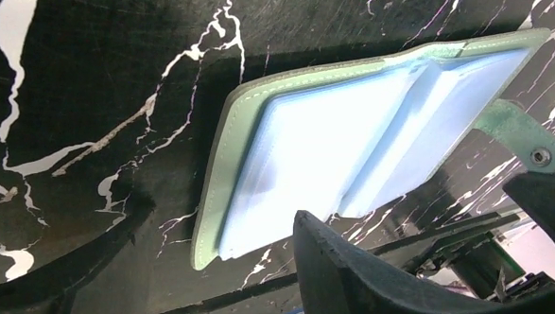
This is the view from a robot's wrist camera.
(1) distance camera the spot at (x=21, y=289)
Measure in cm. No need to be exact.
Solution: 7 centimeters
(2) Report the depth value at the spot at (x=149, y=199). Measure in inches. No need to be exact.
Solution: 5 inches
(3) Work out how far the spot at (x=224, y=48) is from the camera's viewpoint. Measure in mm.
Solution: 107 millimeters
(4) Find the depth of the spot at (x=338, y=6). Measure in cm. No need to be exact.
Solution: 12 centimeters
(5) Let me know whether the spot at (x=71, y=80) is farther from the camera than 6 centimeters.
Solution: yes
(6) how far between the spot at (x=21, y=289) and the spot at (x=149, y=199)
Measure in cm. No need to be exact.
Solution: 7 centimeters
